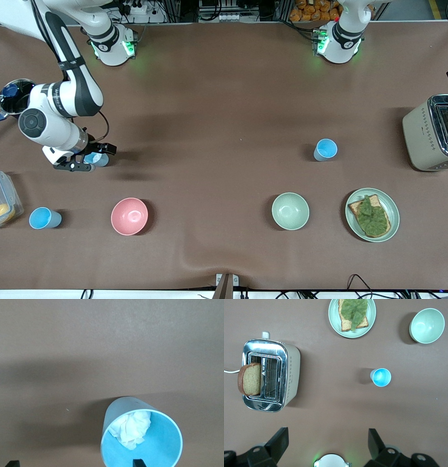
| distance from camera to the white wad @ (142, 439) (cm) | 23.0 |
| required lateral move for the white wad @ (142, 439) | right |
